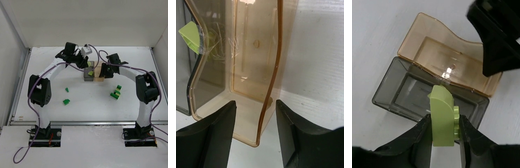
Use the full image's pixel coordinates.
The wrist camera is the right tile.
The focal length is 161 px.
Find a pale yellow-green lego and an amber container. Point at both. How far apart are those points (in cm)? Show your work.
Pale yellow-green lego: at (442, 116), depth: about 13.4 cm
Amber container: at (442, 49), depth: about 31.1 cm
Offset in the image plane: about 11.3 cm
Depth offset = 31.1 - 13.4 = 17.7 cm
Total distance = sqrt(offset in the image plane^2 + depth offset^2) = sqrt(11.3^2 + 17.7^2) = 21.0 cm
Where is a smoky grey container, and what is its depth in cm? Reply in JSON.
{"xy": [397, 88], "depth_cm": 29.7}
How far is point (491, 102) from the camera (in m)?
0.302
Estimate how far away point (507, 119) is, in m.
0.300
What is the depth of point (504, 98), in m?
0.304
